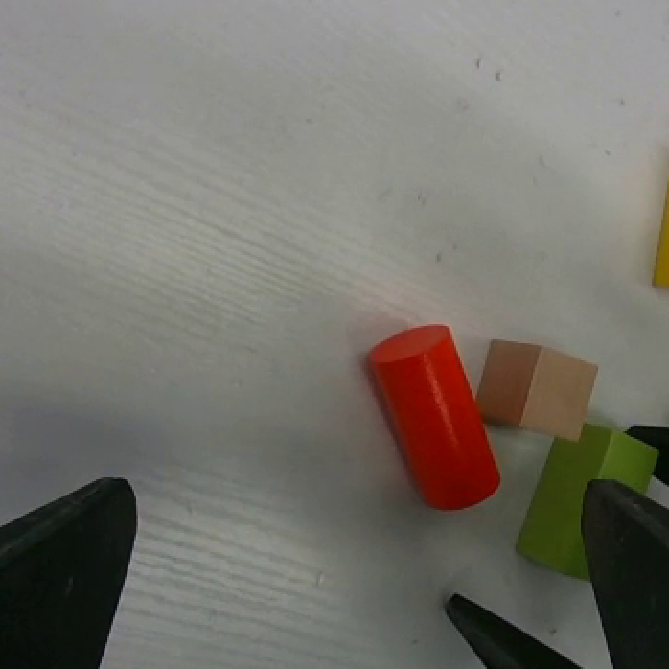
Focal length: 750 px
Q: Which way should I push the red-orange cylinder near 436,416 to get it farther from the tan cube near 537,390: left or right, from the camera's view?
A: left
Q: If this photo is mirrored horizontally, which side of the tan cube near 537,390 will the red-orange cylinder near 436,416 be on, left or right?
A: right
